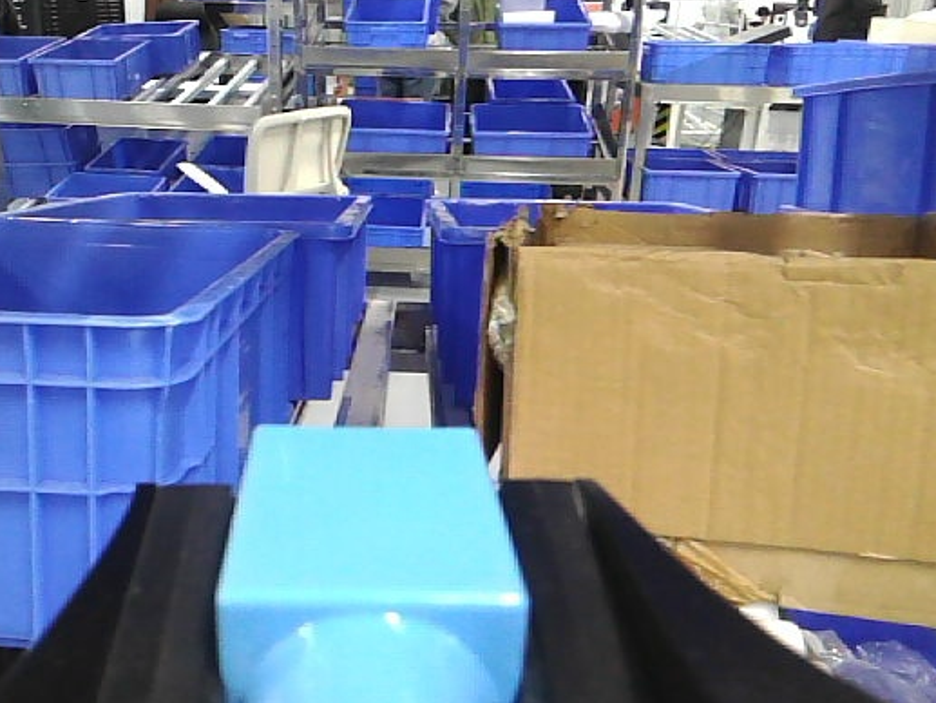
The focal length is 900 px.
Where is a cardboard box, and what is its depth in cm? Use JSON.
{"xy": [725, 390], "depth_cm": 48.1}
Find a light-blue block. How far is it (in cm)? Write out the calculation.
Pixel: (372, 571)
Edges: (218, 597), (525, 597)
Apparent size = 525 − 218 = 307 px
True size ≈ 3.0 cm
Depth = focal length × true size ÷ apparent size = 900 × 3.0 ÷ 307 = 8.8 cm
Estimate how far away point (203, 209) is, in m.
1.206
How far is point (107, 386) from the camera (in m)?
0.392
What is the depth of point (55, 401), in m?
0.397
